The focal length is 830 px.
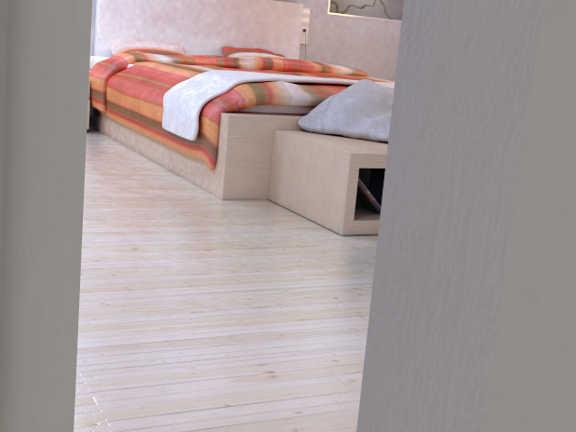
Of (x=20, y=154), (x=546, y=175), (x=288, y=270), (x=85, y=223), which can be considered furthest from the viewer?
(x=85, y=223)

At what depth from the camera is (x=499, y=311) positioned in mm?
763

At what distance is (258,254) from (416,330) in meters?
1.78

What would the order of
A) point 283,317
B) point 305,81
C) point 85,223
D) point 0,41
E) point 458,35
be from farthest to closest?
point 305,81, point 85,223, point 283,317, point 0,41, point 458,35

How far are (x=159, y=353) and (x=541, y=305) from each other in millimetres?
1123

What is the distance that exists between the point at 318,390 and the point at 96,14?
4.93 metres

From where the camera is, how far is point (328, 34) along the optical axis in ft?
22.6

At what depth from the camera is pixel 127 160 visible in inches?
169

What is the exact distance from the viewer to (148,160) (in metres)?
4.35

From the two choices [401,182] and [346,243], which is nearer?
[401,182]

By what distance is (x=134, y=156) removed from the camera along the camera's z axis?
174 inches

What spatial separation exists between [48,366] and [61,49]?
0.33m

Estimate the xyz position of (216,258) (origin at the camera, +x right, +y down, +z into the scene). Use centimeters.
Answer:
(-22, 13, 255)

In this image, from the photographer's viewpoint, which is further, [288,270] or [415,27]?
[288,270]

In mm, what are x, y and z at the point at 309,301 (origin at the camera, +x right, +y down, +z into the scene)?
(57, 227, 2211)

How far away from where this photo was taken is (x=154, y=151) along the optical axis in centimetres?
429

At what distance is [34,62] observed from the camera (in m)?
0.92

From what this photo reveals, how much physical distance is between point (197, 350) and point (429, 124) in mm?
1073

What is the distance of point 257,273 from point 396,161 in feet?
5.09

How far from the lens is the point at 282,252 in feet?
8.83

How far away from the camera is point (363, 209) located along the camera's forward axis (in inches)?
128

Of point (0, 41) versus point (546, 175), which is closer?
point (546, 175)

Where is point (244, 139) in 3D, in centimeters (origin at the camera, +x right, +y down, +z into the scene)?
(-18, -32, 345)
